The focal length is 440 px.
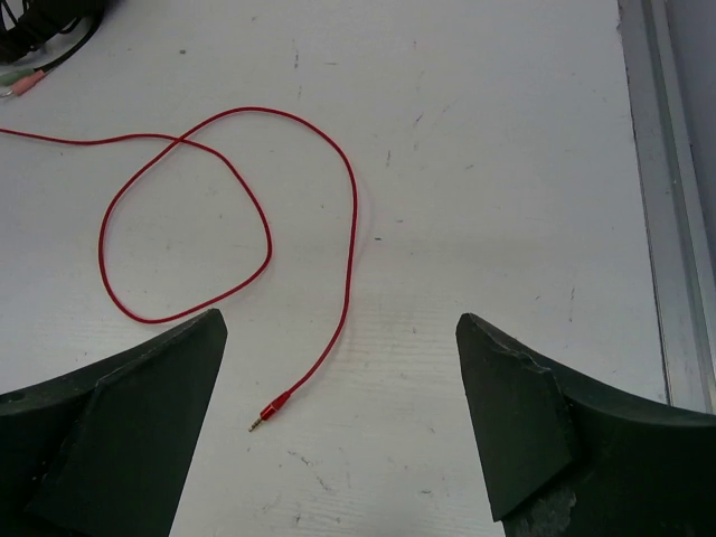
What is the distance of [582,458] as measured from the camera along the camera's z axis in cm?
7.3

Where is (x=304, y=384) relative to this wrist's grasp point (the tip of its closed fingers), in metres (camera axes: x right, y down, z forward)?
(-0.031, 0.059, 0.152)

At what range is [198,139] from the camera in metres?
0.375

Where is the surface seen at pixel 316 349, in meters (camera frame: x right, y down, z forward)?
(-0.030, 0.052, 0.308)

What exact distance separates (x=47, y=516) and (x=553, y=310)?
0.295 meters

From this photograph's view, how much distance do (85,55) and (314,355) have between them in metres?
0.374

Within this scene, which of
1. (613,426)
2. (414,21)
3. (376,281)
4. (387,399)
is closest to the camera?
(613,426)

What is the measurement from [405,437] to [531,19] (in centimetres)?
36.2

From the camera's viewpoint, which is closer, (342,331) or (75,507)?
(75,507)

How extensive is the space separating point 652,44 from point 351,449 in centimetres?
40.9

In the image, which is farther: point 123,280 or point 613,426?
point 123,280

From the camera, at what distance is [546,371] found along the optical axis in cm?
9.5

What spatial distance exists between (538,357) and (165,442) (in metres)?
0.094

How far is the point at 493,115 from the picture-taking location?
351mm

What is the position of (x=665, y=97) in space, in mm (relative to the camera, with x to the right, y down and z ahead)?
(250, -144, 353)

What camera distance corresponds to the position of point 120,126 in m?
0.388

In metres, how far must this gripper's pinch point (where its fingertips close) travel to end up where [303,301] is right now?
0.174

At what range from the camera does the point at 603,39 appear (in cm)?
36.3

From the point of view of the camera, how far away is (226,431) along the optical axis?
0.976 ft

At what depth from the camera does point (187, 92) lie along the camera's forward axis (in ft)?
1.286

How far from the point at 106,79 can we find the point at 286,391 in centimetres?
34.0

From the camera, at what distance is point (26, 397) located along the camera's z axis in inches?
2.98

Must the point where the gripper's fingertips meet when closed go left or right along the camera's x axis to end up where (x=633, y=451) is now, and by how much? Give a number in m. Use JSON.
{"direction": "right", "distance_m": 0.044}

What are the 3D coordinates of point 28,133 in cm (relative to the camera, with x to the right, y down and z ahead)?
(-30.0, -12.9, 39.4)

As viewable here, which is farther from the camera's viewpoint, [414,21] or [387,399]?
[414,21]

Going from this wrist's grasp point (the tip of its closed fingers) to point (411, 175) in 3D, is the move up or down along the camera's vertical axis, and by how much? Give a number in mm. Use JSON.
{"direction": "up", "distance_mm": 95}

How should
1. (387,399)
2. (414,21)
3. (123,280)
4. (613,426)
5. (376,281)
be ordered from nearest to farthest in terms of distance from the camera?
(613,426), (387,399), (376,281), (123,280), (414,21)
